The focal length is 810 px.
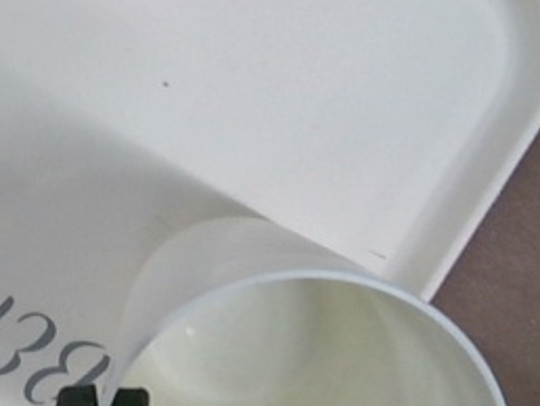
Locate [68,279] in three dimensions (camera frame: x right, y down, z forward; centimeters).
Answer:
(-5.6, 2.1, 22.2)

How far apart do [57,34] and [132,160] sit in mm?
40

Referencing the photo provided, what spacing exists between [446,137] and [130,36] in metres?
0.091

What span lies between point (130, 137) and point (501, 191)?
10.5 centimetres

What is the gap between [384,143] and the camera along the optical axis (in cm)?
22.9

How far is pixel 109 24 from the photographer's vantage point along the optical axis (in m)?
0.216

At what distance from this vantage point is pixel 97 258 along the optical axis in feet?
0.729

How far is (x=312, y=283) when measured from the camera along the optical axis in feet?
0.731

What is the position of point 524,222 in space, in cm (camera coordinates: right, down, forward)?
(7.0, 0.5, 24.1)

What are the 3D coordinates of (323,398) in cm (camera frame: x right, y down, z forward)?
(1.3, 5.1, 22.0)

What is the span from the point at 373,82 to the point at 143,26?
6.5cm

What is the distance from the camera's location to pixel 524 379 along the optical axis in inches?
9.67

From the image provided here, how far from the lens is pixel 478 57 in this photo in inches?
9.03

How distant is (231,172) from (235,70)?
0.093ft

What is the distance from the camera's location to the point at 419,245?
233mm

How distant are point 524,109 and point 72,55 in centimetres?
12.3

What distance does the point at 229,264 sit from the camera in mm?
174

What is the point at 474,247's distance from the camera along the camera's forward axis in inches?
9.42
